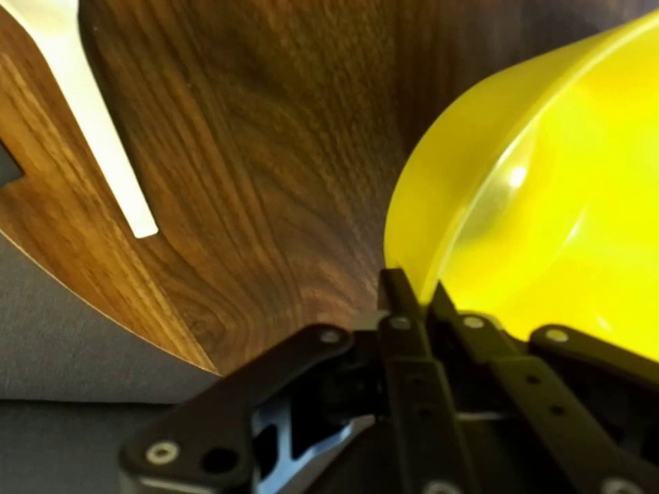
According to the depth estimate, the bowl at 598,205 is 248 millimetres from the camera.
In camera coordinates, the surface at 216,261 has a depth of 258 millimetres.
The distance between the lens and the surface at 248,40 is 199 millimetres.
